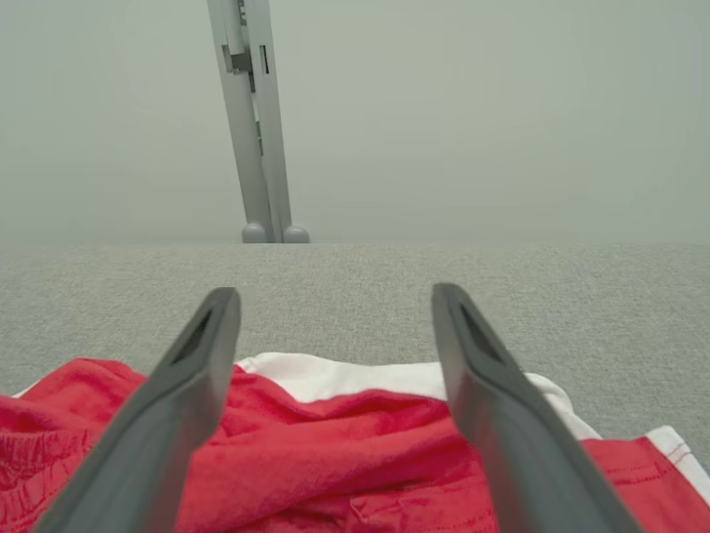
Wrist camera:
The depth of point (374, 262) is 400 millimetres.
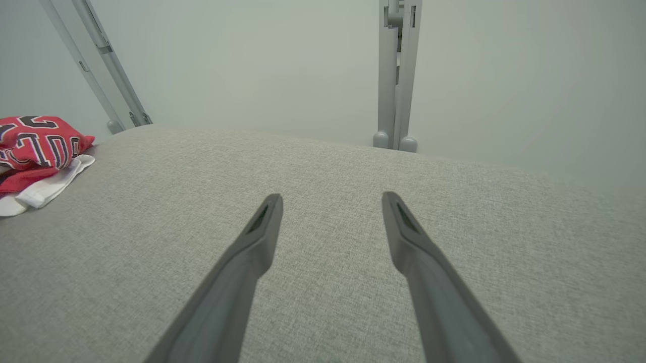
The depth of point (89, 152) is 425 millimetres.
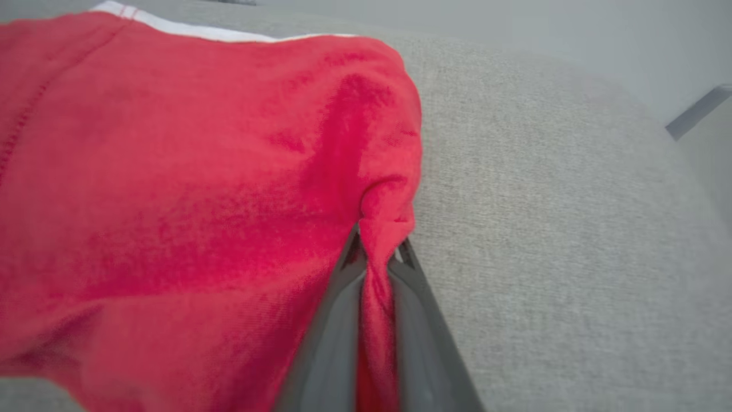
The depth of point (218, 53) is 165 millimetres.
